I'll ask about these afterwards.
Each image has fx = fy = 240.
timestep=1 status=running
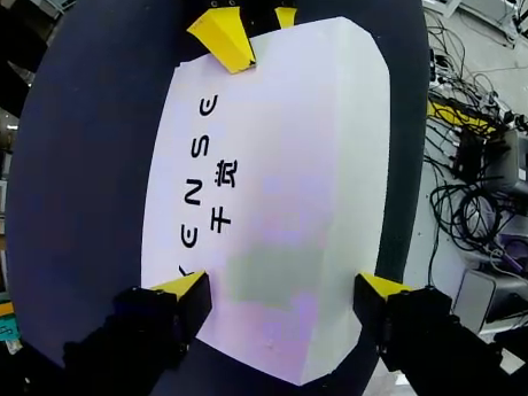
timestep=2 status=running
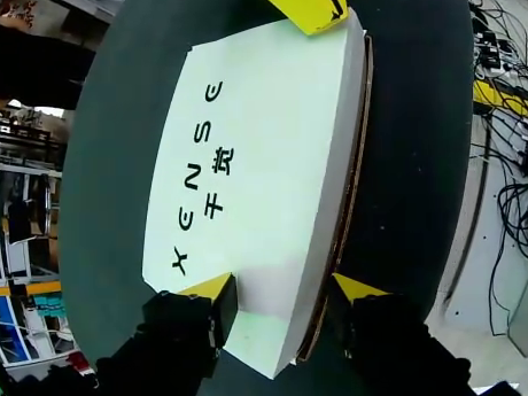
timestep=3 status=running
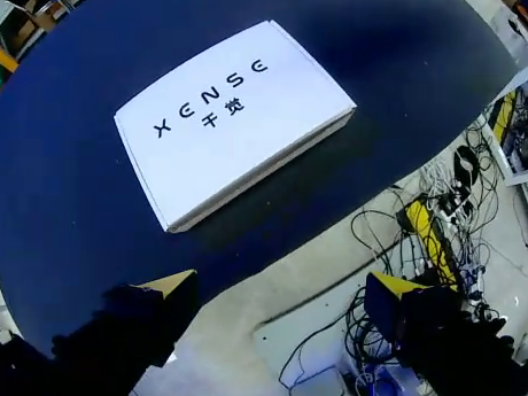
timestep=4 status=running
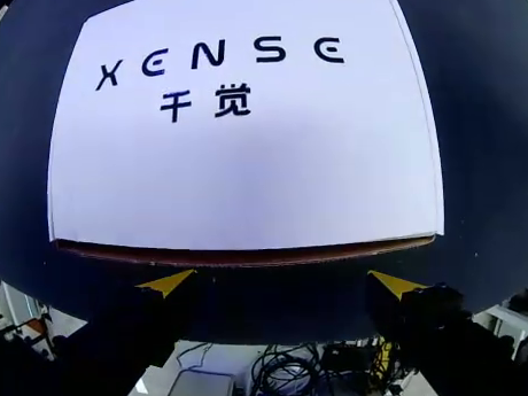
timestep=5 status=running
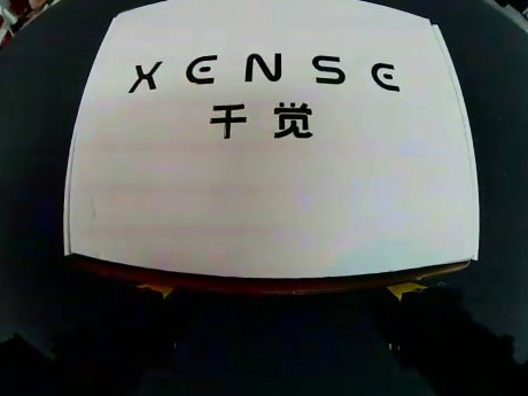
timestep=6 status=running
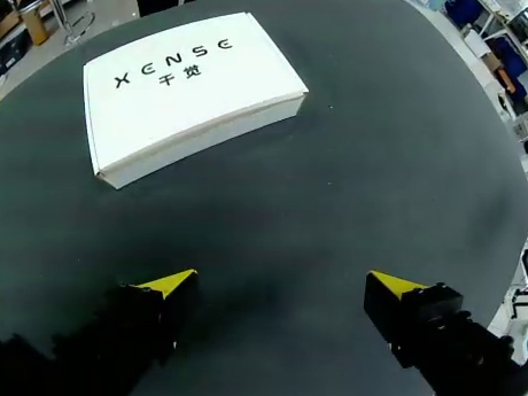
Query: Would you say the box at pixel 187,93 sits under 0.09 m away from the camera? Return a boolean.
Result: False
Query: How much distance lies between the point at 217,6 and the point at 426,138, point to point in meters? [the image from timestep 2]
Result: 0.260 m.
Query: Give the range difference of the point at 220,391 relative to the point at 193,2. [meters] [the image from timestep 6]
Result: -0.105 m.
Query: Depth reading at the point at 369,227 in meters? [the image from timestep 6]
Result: 0.228 m.
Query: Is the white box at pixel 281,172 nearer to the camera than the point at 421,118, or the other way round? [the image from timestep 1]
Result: The white box at pixel 281,172.
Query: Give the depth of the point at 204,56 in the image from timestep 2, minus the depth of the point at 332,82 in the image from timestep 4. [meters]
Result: 0.067 m.
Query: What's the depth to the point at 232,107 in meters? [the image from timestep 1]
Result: 0.129 m.
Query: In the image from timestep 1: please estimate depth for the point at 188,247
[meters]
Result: 0.135 m.
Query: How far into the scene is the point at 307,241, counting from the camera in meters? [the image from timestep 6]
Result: 0.215 m.
